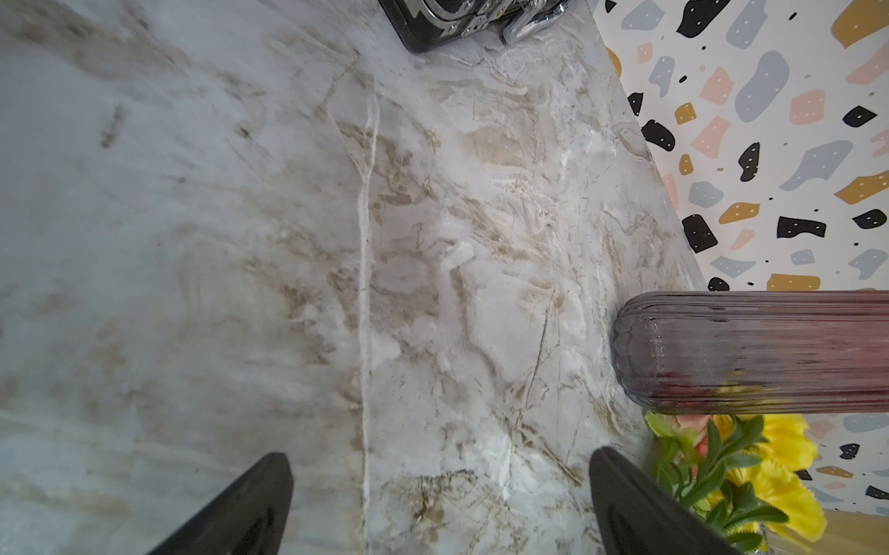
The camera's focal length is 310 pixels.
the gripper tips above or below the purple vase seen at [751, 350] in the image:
below
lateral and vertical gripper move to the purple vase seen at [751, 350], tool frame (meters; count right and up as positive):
(0.213, -0.043)
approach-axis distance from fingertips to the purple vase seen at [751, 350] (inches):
4.3
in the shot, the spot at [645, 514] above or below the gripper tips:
below
